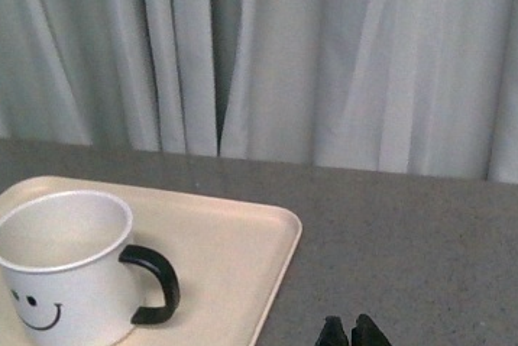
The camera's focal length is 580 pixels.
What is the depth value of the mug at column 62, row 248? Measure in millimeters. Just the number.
430
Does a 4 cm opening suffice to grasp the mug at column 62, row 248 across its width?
No
